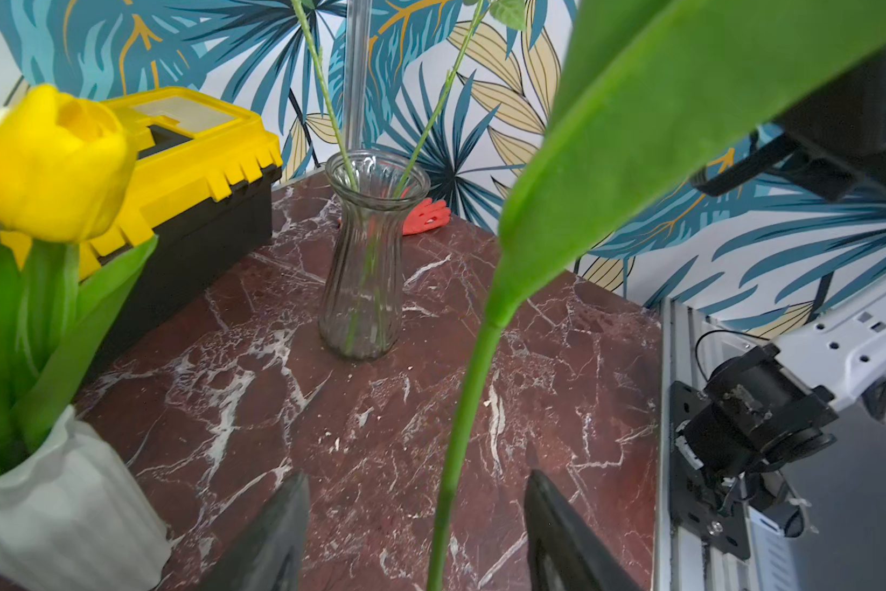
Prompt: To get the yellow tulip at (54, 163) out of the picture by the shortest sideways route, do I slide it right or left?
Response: left

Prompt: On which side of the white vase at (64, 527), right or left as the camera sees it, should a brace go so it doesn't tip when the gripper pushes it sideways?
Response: left

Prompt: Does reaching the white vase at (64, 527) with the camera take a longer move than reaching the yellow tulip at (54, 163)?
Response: yes

